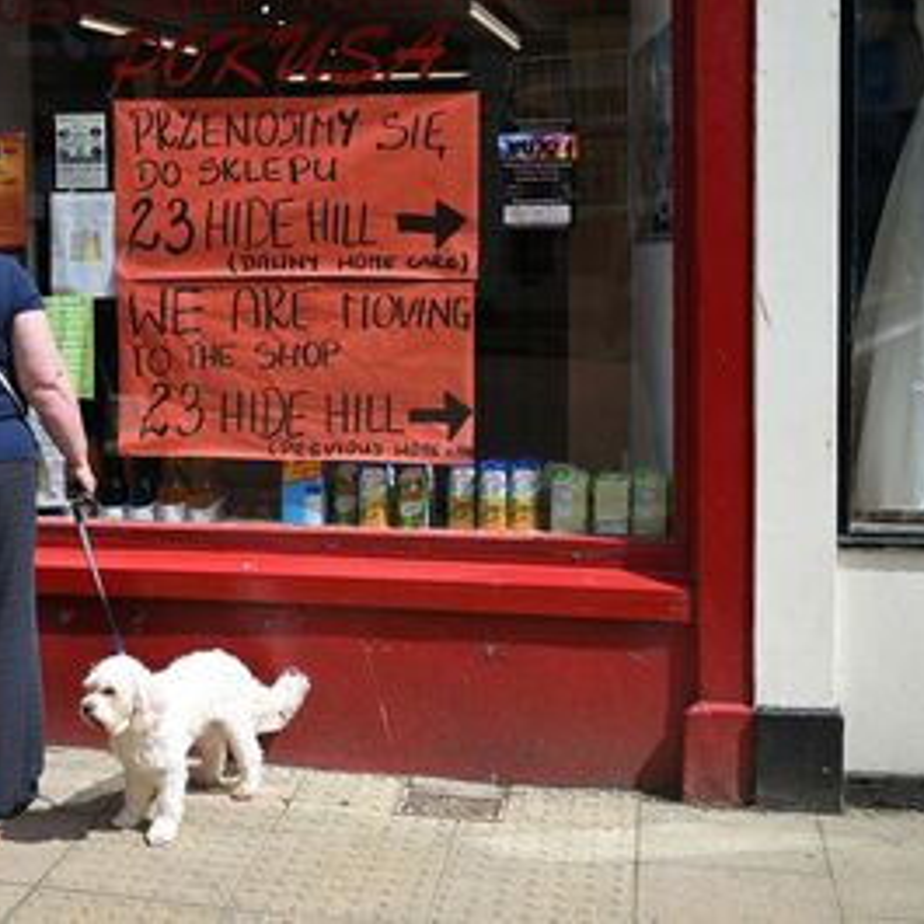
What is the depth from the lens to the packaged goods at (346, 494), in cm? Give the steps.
Opposite edges: (345, 462), (344, 525)
Actual span across the view ≈ 20.8 cm
Span in the image = √((345 − 344)² + (525 − 462)²) = 63 px
Focal length ≈ 1620 px
Distance from the camera = focal length × actual span ÷ span in the image = 1620 × 20.8 ÷ 63 = 534.9 cm
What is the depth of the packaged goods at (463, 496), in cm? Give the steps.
Opposite edges: (462, 463), (462, 529)
Actual span across the view ≈ 21.2 cm
Span in the image = 529 − 463 = 66 px
Distance from the camera = focal length × actual span ÷ span in the image = 1620 × 21.2 ÷ 66 = 520.4 cm
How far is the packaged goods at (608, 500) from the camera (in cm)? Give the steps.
Opposite edges: (611, 471), (609, 535)
Actual span across the view ≈ 20.2 cm
Span in the image = √((611 − 609)² + (535 − 471)²) = 64 px
Distance from the camera = focal length × actual span ÷ span in the image = 1620 × 20.2 ÷ 64 = 511.3 cm
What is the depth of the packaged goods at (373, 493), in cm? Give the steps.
Opposite edges: (375, 464), (374, 528)
Actual span across the view ≈ 20.8 cm
Span in the image = √((375 − 374)² + (528 − 464)²) = 64 px
Distance from the camera = focal length × actual span ÷ span in the image = 1620 × 20.8 ÷ 64 = 526.5 cm
